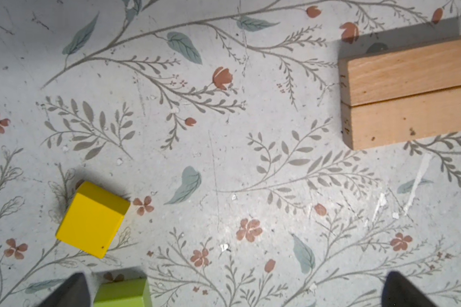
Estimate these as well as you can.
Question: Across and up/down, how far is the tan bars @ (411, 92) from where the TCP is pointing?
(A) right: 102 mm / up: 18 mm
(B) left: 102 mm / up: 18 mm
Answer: (A)

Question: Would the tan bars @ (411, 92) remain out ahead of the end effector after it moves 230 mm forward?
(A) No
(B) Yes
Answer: (A)

